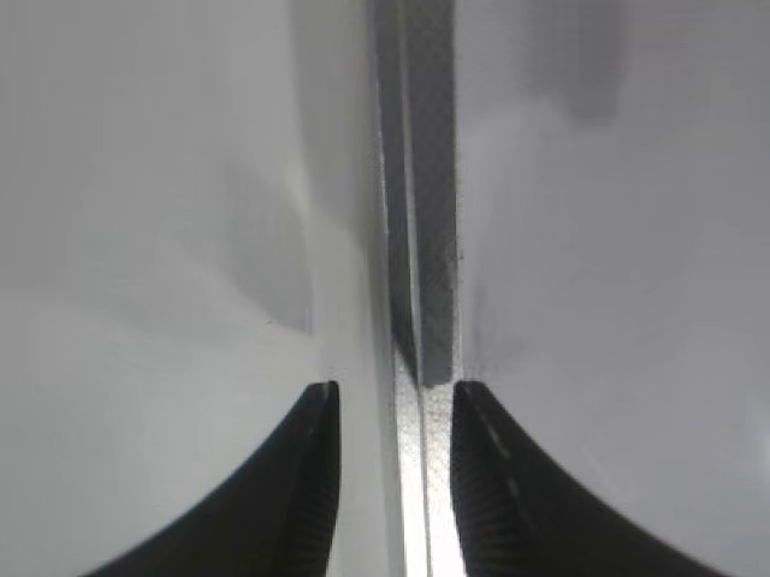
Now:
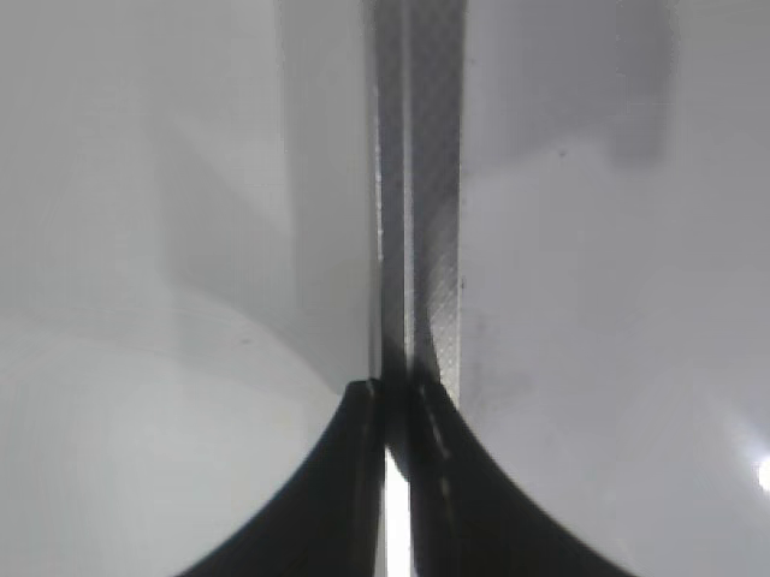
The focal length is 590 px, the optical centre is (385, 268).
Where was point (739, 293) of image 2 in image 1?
[719, 273]
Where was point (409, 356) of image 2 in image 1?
[417, 334]
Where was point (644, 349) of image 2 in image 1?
[633, 326]
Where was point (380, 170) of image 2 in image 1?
[387, 165]
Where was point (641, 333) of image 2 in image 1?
[630, 311]
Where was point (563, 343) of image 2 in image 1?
[558, 321]
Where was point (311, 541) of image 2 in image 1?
on the gripper
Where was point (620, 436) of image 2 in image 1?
[614, 409]
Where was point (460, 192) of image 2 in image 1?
[459, 184]
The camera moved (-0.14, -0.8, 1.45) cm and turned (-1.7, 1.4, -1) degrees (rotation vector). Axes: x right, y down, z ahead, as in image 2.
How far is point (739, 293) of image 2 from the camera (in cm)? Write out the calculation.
In image 1: (719, 273)
Lens distortion: small
With the camera's turn undone = (719, 273) rotated by (1.7, -1.4, 1) degrees = (700, 261)
Parallax in x = 700 - 739 = -39 px
Pixels from centre = 700 - 385 = 315 px
Depth = (focal length · move right - pixels from centre · move ahead) / parallax = (590 · (-0.14) - 315 · 1.45) / (-39) = (-82.6 - 456.75) / (-39) = -539.35 / (-39) = 13.8 cm
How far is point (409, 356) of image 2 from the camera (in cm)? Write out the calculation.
In image 1: (417, 334)
Lens distortion: small
With the camera's turn undone = (417, 334) rotated by (1.7, -1.4, 1) degrees = (401, 317)
Parallax in y = 317 - 356 = -39 px
Pixels from centre = 317 - 268 = 49 px
Depth = (focal length · move down - pixels from centre · move ahead) / parallax = (590 · (-0.8) - 49 · 1.45) / (-39) = (-472 - 71.05) / (-39) = -543.05 / (-39) = 13.9 cm
